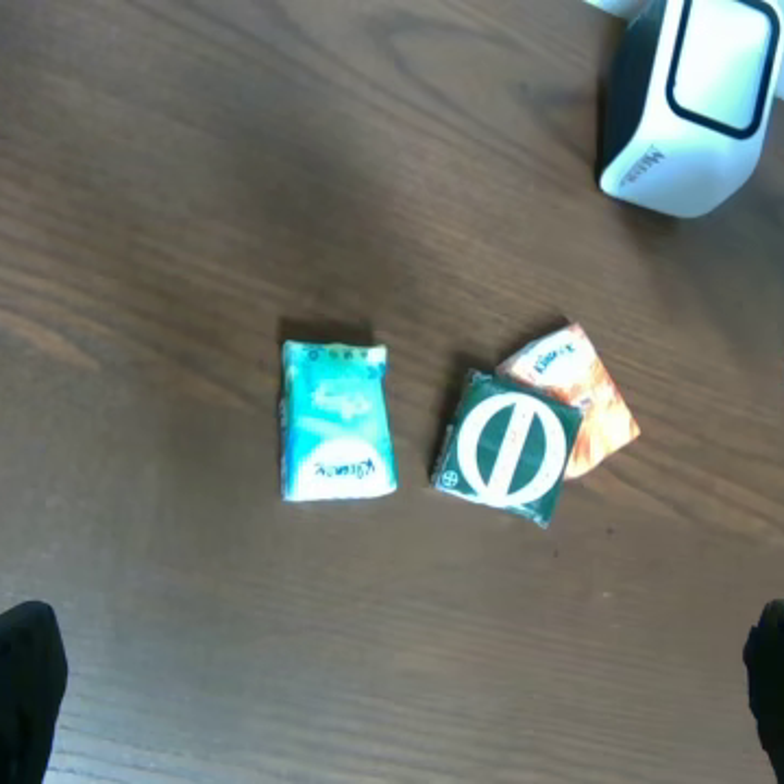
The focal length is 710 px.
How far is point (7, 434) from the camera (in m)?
0.313
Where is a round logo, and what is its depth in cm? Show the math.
Position in the image: (532, 414)
Opposite edges: (495, 398), (529, 501)
Span in the image = sqrt((529 - 495)**2 + (501 - 398)**2) = 108 px
Physical span ~ 5.5 cm
Distance from the camera = focal length * physical span / span in the image = 710 * 5.5 / 108 = 36.2 cm
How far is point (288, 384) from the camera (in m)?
0.334
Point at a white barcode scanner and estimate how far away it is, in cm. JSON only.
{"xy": [695, 64], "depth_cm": 41.6}
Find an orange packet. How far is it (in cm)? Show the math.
Position in the image: (556, 366)
Opposite edges: (536, 342), (607, 454)
Span in the image = sqrt((607 - 536)**2 + (454 - 342)**2) = 133 px
Physical span ~ 7.3 cm
Distance from the camera = focal length * physical span / span in the image = 710 * 7.3 / 133 = 39.0 cm
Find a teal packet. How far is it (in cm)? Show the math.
Position in the image: (338, 445)
Opposite edges: (338, 345), (338, 497)
Span in the image = 497 - 345 = 152 px
Physical span ~ 7.2 cm
Distance from the camera = focal length * physical span / span in the image = 710 * 7.2 / 152 = 33.6 cm
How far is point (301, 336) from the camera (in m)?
0.371
